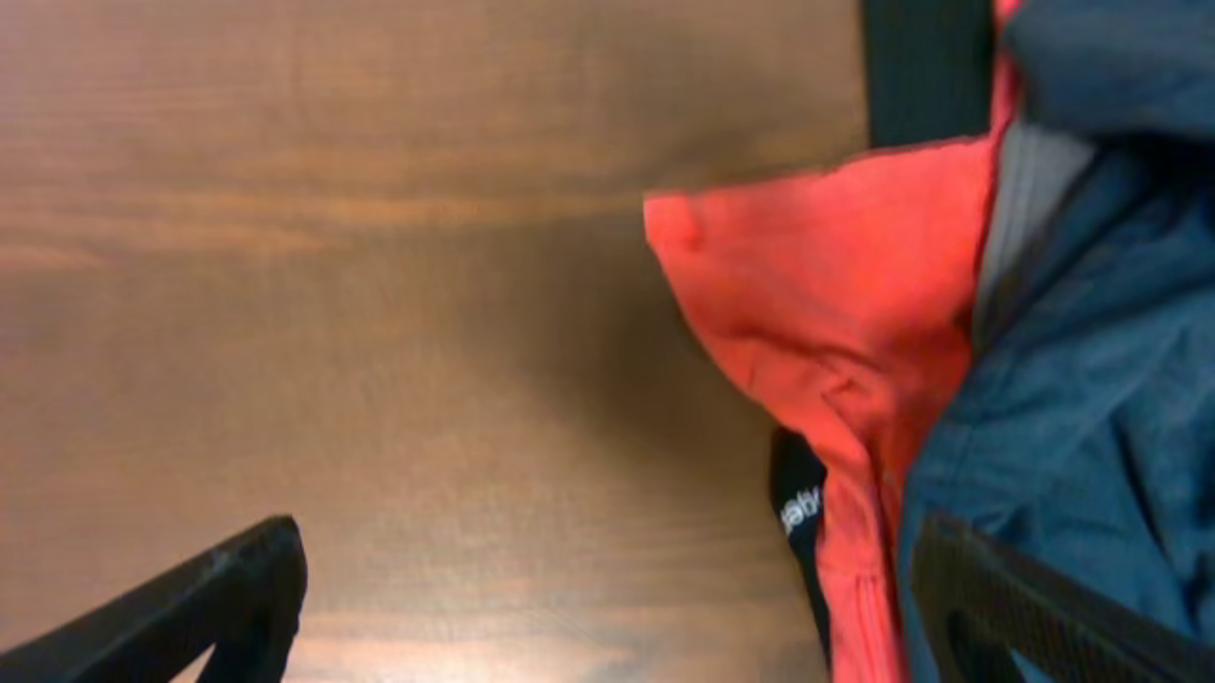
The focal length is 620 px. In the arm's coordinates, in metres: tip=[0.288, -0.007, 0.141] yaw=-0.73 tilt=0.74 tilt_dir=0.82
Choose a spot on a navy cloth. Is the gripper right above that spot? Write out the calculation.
Navy cloth: at (1121, 443)
Spot straight below the gripper: (596, 547)
Gap right in the picture ≈ 0.181 m
Gap up in the picture ≈ 0.036 m
Picture right, in the arm's axes = (cos(yaw), sin(yaw)) = (cos(-0.73), sin(-0.73)) = (0.745, -0.667)
Picture up, in the arm's axes = (-sin(yaw), cos(yaw)) = (0.667, 0.745)
Move = gap right × picture right + gap up × picture up = 0.181 × (0.745, -0.667) + 0.036 × (0.667, 0.745) = (0.159, -0.094) m
Target = tip + move = (0.288, -0.007) + (0.159, -0.094) = (0.447, -0.101) m
Length of the move = √(0.159² + (-0.094)²) = 0.185 m
Lined up (within 0.02 m)? 0.185 ≥ 0.02, so no
